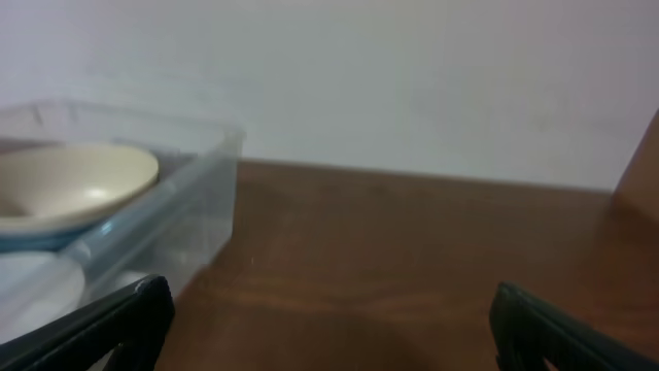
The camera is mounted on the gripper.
What is the forward (approach-axis) distance from the jaw tips to the container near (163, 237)? No need to be exact. Say it as you would aloud. Answer: Sixteen centimetres.
What is the projected distance from the fingertips to the white bowl near (67, 183) along the approach direction? No need to be exact. Say it as you would aloud. Answer: Twenty-eight centimetres.
